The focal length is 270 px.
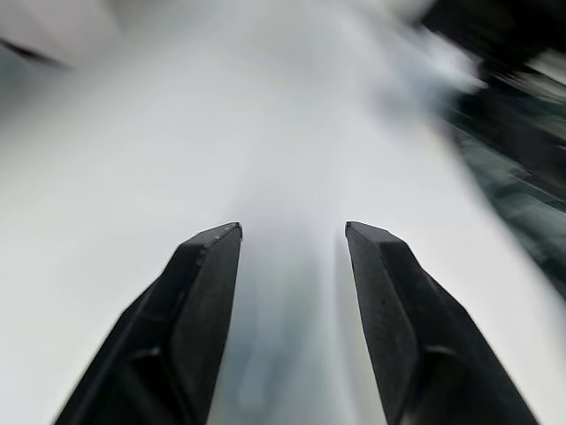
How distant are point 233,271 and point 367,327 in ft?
0.149

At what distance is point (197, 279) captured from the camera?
6.3 cm

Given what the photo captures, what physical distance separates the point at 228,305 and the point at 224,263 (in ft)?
0.047

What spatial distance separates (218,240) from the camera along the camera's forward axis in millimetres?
78

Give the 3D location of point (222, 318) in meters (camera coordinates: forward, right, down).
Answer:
(0.078, -0.019, 0.027)

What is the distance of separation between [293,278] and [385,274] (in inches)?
1.82

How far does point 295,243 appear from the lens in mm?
111

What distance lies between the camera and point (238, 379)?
8.3 centimetres

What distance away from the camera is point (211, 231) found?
0.084 m

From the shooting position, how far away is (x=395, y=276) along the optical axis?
2.45 inches

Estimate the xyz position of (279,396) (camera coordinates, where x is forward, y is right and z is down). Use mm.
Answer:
(83, -2, 53)

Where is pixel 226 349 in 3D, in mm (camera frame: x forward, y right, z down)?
(87, -19, 41)

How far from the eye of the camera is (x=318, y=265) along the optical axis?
10.9 centimetres

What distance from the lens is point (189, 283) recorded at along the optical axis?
0.200 feet

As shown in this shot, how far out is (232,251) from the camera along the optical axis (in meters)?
0.090
